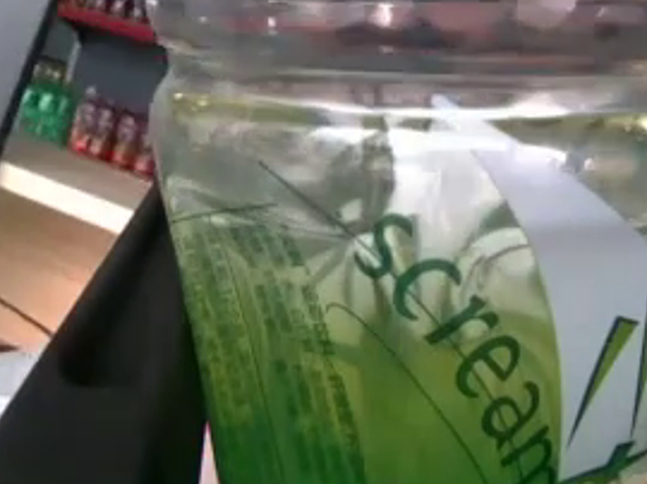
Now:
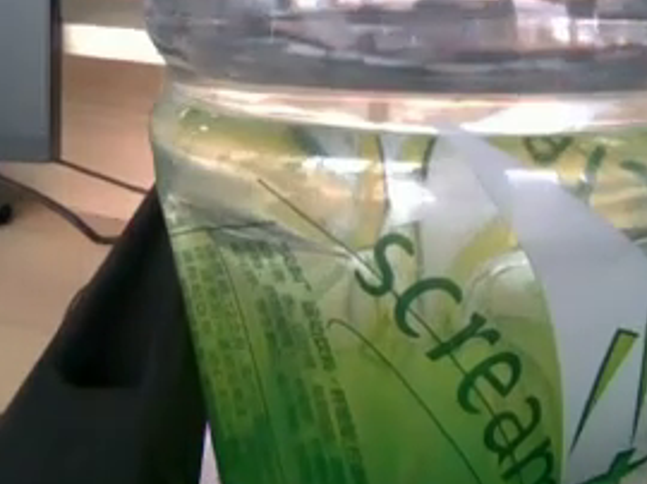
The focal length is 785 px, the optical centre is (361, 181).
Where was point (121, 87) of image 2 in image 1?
[41, 225]
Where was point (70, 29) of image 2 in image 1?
[7, 166]
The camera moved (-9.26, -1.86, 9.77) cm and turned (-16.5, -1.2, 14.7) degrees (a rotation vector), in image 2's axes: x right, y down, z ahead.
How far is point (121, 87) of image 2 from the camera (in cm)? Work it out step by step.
Same point in image 1: (41, 225)
Lens distortion: small
Corrected for the turn = (41, 225) rotated by (16.5, 1.2, -14.7) degrees = (49, 78)
Parallax in x = 49 − 121 = -72 px
Pixels from centre = 49 − 361 = -312 px
Depth = (focal length × move right − pixels from centre × move ahead) / parallax = (785 × (-9.26) − (-312) × 9.77) / (-72) = (-7269.1 − (-3048.24)) / (-72) = -4220.86 / (-72) = 58.6 cm
